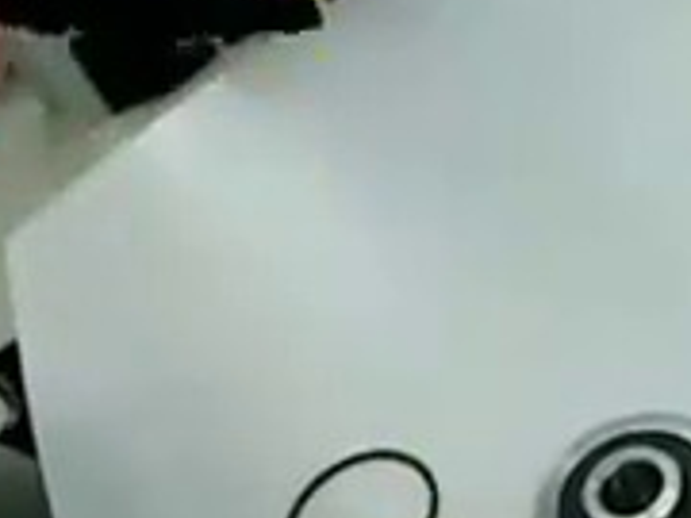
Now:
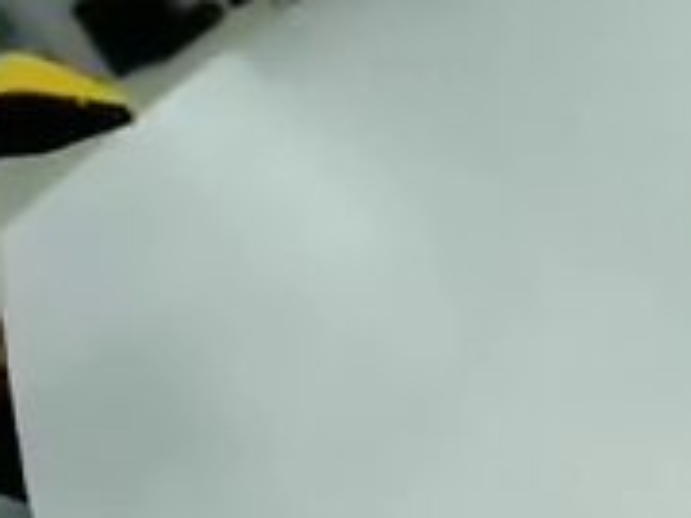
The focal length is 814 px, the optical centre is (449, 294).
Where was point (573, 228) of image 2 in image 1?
[507, 202]
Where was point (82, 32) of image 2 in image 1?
[80, 71]
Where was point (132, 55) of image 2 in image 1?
[130, 93]
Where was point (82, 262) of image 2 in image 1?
[89, 257]
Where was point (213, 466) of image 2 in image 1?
[201, 404]
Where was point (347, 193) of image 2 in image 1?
[322, 187]
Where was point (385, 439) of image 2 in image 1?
[345, 370]
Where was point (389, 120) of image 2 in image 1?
[361, 127]
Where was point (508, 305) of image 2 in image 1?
[450, 263]
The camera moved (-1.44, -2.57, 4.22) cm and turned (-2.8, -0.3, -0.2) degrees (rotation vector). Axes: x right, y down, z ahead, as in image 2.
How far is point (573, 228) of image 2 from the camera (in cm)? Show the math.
Match in image 1: (507, 202)
Lens distortion: small
With the camera's turn undone = (507, 202) rotated by (2.8, 0.3, 0.2) degrees = (512, 162)
Shift in y = 162 - 228 = -66 px
Pixels from centre = 162 - 294 = -132 px
Depth = (focal length * move down - pixels from centre * move ahead) / shift = (814 * (-2.57) - (-132) * 4.22) / (-66) = (-2091.98 - (-557.04)) / (-66) = -1534.94 / (-66) = 23.3 cm
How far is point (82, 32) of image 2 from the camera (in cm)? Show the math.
Match in image 1: (80, 71)
Lens distortion: too large to triangulate
Depth by eye ≈ 312.8 cm
